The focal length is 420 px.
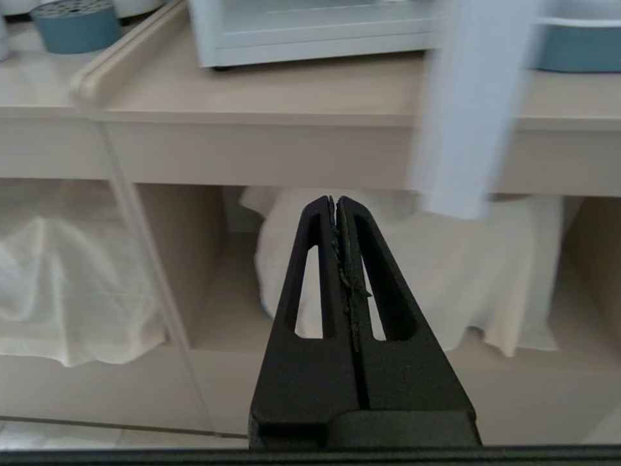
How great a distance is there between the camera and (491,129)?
24.0 cm

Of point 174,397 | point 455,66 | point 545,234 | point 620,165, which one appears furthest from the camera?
point 174,397

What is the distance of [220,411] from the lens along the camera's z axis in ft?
3.10

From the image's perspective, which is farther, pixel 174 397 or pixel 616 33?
pixel 174 397

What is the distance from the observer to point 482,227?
0.65 metres

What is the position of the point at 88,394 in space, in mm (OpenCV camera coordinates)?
(-501, 365, 931)

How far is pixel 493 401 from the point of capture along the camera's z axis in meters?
0.84

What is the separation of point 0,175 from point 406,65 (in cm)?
54.6

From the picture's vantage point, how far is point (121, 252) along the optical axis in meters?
0.76

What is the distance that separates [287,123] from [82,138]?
0.25 meters

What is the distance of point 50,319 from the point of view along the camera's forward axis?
2.577ft

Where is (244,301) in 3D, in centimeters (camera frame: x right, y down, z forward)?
(-13.8, 14.1, 87.0)

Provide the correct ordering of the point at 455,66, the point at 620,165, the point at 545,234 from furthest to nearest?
the point at 545,234
the point at 620,165
the point at 455,66

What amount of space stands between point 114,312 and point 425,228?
584mm

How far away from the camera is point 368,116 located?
444mm

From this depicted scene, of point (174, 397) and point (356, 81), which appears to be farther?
point (174, 397)

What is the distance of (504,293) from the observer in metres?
0.73

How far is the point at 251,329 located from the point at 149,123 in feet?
1.56

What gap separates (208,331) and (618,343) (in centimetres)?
77.6

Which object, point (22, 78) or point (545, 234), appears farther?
point (545, 234)

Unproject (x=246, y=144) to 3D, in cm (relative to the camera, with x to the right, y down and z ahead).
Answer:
(-7.4, -10.2, 47.7)

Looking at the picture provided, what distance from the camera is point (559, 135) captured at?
0.45 metres

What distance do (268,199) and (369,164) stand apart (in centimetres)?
26.6
